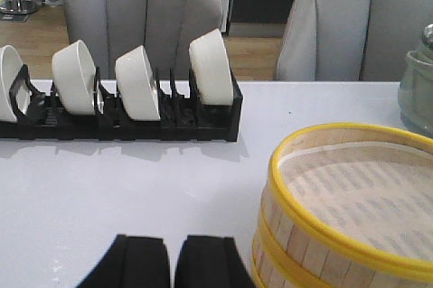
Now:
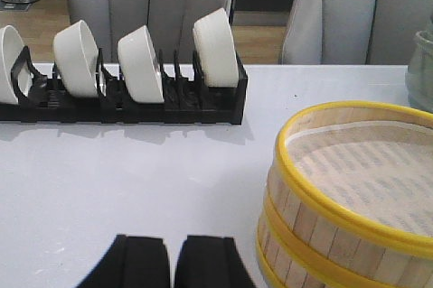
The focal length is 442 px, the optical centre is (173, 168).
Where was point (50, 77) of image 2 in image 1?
[48, 94]
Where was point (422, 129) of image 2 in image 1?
[412, 150]
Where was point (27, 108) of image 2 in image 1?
[25, 126]
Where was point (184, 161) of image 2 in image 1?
[181, 178]
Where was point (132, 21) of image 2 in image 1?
[129, 34]
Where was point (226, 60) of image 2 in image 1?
[221, 79]
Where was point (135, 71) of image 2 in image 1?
[132, 90]
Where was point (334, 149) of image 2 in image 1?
[326, 169]
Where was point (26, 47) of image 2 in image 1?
[25, 65]
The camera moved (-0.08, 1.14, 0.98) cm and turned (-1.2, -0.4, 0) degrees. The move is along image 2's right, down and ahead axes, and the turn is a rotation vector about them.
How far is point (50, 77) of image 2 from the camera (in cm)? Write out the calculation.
Same point in image 1: (48, 94)
Lens distortion: small
Without the rotation = (48, 94) rotated by (1.2, 0.4, 0) degrees = (51, 85)
Disparity in y = 85 - 77 = 8 px, too small to triangulate
Depth ≈ 77.4 cm
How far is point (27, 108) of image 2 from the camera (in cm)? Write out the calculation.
Same point in image 1: (25, 126)
Lens distortion: small
Without the rotation = (25, 126) rotated by (1.2, 0.4, 0) degrees = (28, 117)
Disparity in y = 117 - 108 = 9 px, too small to triangulate
Depth ≈ 65.8 cm
